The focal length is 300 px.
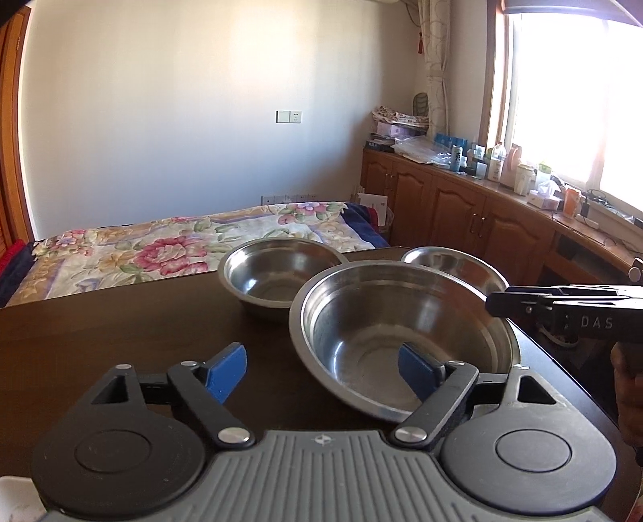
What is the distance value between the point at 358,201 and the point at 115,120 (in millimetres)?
1762

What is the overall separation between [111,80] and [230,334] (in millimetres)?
2005

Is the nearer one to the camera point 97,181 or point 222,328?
point 222,328

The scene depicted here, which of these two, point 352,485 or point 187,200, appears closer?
point 352,485

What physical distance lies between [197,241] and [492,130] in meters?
1.742

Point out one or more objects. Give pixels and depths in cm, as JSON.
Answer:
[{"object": "large bowl", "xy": [401, 330], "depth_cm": 27.2}, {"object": "smaller bowl", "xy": [277, 273], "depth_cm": 33.4}, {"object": "dark table", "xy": [121, 321], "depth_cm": 25.6}, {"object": "floral cover", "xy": [181, 244], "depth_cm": 99.2}]

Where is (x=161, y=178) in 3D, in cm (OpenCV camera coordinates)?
(-105.9, -65.4, 166.0)

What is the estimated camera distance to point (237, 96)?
1589 millimetres

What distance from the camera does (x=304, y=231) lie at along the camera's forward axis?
1.155m

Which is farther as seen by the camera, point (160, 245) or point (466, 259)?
point (160, 245)

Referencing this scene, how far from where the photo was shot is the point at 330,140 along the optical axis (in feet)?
6.470

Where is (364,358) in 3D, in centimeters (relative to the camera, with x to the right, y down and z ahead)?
(3.5, 6.8, 25.1)

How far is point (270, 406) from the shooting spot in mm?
204

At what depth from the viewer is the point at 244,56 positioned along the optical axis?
1.459 metres

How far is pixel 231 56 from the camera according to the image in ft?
4.697

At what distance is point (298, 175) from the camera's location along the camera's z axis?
2022mm

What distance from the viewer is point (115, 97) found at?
1.253 metres

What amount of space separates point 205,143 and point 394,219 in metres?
1.329
